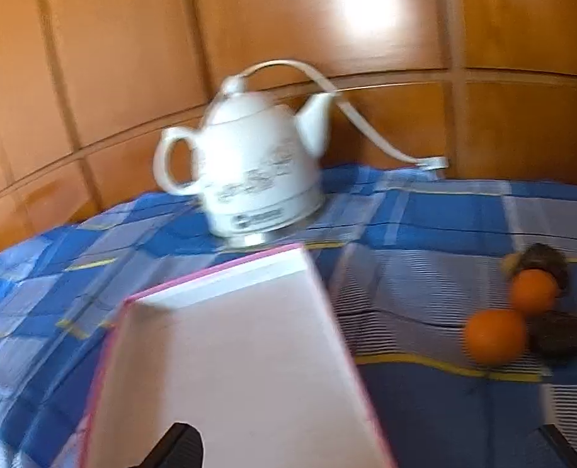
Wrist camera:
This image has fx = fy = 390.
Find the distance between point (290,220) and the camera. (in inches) 17.9
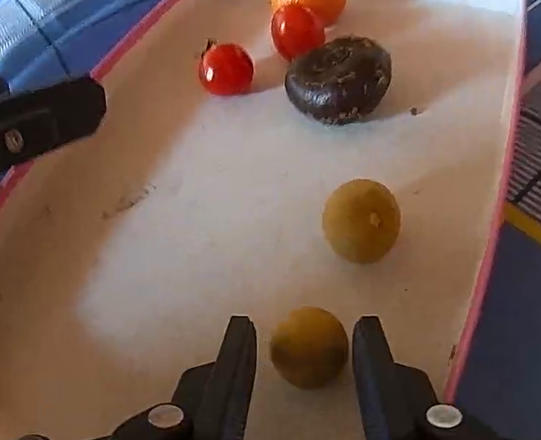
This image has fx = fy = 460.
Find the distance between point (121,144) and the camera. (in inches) 8.3
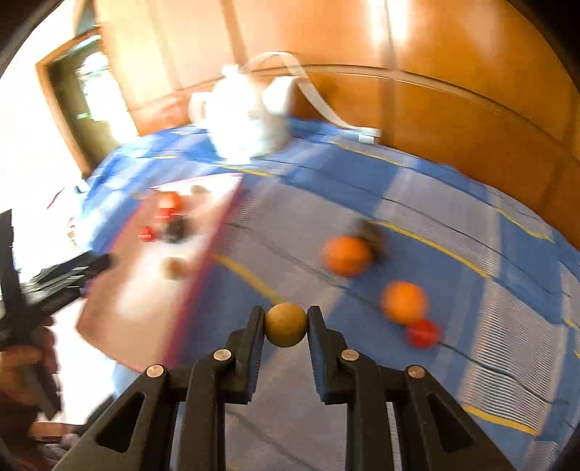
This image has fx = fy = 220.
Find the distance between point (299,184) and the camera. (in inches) 12.7
